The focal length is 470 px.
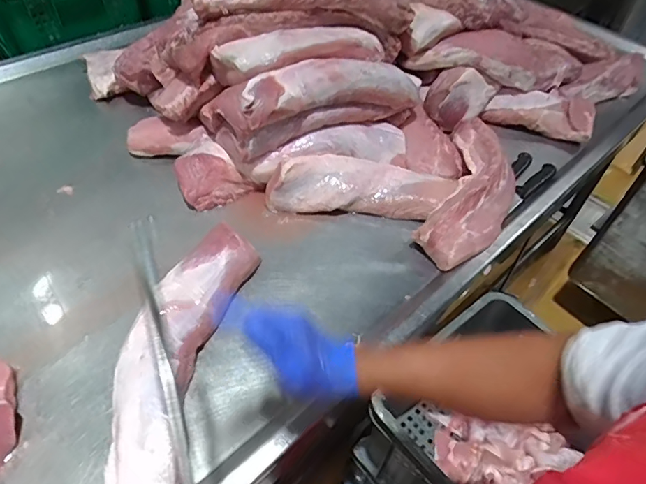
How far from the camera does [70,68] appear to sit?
3.855 ft

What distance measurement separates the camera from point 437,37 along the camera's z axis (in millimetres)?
1024

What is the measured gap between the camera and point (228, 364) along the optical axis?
0.698 meters

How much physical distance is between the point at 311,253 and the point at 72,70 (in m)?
0.811

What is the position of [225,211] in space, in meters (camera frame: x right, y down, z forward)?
(-0.186, -0.057, 0.897)

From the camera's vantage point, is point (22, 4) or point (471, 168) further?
point (22, 4)

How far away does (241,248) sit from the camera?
2.578 feet

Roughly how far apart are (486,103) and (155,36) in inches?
30.17

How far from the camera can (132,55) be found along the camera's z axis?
1.031 metres

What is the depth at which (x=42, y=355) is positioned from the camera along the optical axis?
69.4 centimetres

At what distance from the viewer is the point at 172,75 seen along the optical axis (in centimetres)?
98.3

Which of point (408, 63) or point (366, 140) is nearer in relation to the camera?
point (366, 140)

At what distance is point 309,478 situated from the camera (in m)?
1.176

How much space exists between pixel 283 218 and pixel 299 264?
0.111 m

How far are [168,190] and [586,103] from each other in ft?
3.121

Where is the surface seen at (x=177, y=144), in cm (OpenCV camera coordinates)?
(-29.8, -20.0, 95.8)

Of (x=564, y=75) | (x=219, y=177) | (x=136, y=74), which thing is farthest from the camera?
(x=564, y=75)

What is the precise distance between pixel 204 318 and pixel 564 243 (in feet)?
5.743

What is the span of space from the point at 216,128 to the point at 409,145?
1.337 ft

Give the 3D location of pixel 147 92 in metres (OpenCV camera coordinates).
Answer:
(-0.400, -0.340, 1.066)

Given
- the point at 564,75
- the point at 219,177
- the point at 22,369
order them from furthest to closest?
the point at 564,75
the point at 219,177
the point at 22,369

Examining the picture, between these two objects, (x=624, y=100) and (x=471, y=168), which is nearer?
(x=471, y=168)

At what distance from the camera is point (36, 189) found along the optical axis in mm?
907
